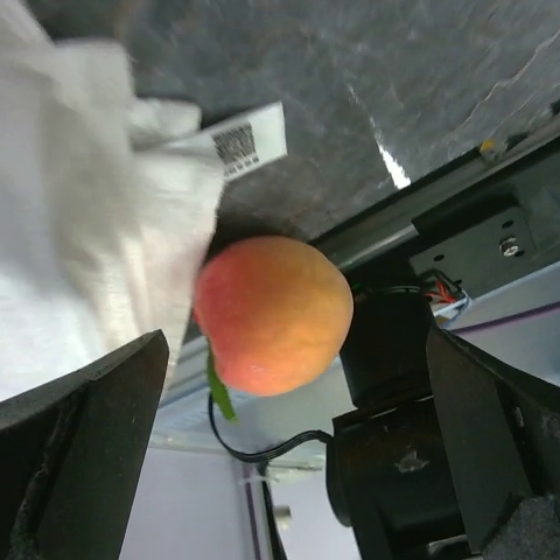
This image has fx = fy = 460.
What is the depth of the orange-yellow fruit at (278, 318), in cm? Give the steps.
Physical span ~ 6.8 cm
Edge pixels: (247, 240), (304, 382)
Span in pixels = sqrt((304 - 247)**2 + (382 - 240)**2) = 153 px
Distance from the camera = focal length * physical span / span in pixels = 460 * 6.8 / 153 = 20.4 cm
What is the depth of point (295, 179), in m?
0.199
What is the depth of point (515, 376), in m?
0.099
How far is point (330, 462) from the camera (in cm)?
22.2
